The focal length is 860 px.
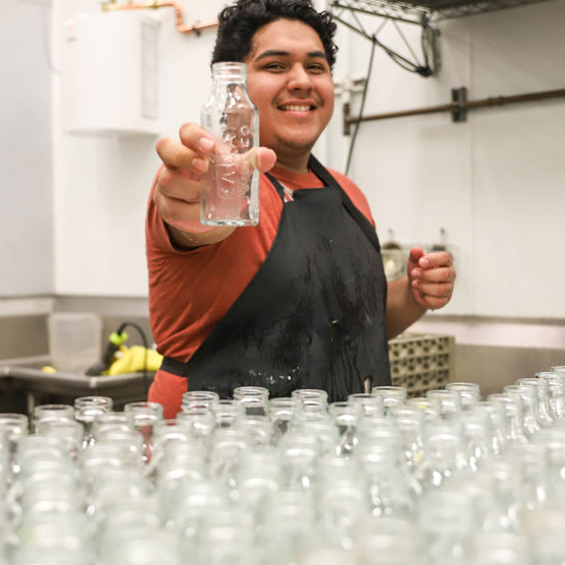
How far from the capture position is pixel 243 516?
0.71m

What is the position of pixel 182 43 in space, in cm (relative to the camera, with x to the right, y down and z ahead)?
(-45, -108, 392)

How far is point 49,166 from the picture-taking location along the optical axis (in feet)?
14.9

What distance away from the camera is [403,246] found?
3234 mm

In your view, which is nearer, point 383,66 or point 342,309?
point 342,309

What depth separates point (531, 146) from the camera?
9.65 feet

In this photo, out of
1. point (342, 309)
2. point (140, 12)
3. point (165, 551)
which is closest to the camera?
point (165, 551)

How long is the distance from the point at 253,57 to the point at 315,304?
0.59 m

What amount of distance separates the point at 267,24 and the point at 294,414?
1127 millimetres

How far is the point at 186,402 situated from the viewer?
1.25m

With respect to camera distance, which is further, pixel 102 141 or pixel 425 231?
pixel 102 141

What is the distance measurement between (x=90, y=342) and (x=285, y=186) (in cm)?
234

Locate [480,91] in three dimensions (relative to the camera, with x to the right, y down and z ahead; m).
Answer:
(0.69, -0.67, 3.04)

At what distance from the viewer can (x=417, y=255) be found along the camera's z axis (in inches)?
79.7

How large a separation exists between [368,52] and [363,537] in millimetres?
2907

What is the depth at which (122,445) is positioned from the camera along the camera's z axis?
979 mm

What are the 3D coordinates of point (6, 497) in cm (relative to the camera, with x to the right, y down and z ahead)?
(-27, 21, 83)

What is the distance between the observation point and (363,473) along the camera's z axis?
880 mm

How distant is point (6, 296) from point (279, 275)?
2.83 m

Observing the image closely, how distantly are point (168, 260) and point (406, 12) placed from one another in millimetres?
1687

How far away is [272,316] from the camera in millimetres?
1821

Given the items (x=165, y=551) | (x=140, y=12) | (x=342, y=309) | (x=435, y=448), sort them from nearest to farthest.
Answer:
1. (x=165, y=551)
2. (x=435, y=448)
3. (x=342, y=309)
4. (x=140, y=12)

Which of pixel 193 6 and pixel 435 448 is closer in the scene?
pixel 435 448
